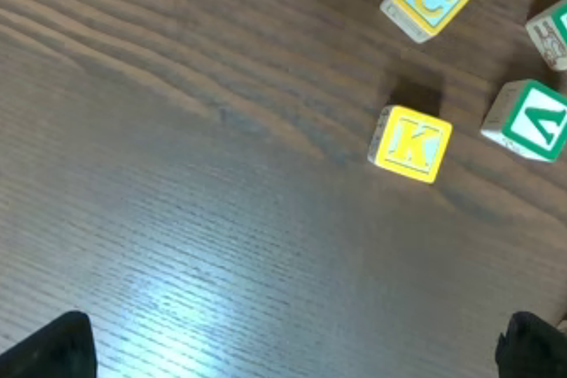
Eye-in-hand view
If I exchange the positions of the wooden cube at (531, 118) and the block at (412, 133), which way does the wooden cube at (531, 118) travel in this photo, right or left?
a) left b) right
=> a
Hand placement for shoving the block at (412, 133) toward the gripper: right or left side of it, from the camera's view?
a) left b) right
=> b
Which side edge of the image is the wooden cube at (531, 118) not close to, right or left?
a) left b) right
=> a
